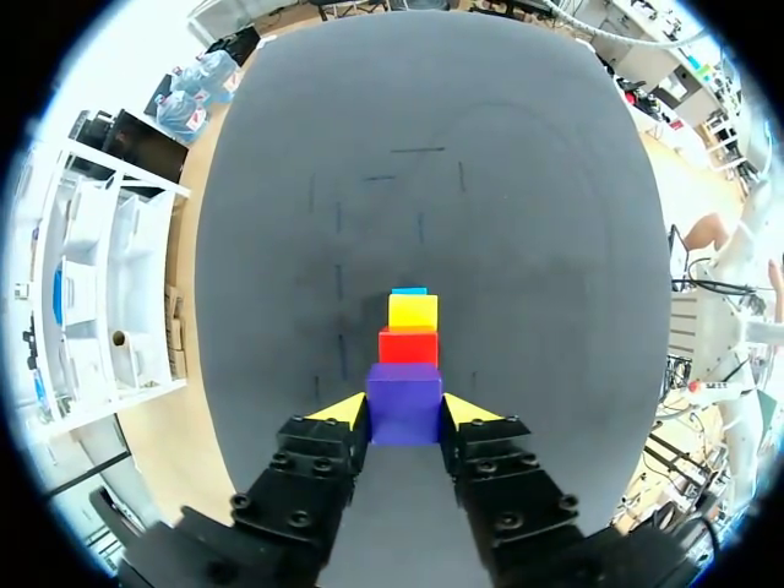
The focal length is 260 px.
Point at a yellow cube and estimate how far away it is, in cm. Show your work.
Pixel: (409, 309)
Edge pixels: (388, 312), (436, 312)
Apparent size = 436 - 388 = 48 px
Actual size ~ 3.0 cm
Depth = focal length * actual size / apparent size = 260 * 3.0 / 48 = 16.2 cm
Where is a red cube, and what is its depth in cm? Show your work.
Pixel: (409, 346)
Edge pixels: (378, 346), (437, 348)
Apparent size = sqrt((437 - 378)**2 + (348 - 346)**2) = 59 px
Actual size ~ 3.0 cm
Depth = focal length * actual size / apparent size = 260 * 3.0 / 59 = 13.2 cm
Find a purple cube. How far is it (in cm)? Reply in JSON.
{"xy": [404, 391], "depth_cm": 9.9}
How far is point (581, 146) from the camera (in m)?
0.23
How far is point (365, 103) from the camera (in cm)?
25.1
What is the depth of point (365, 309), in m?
0.25
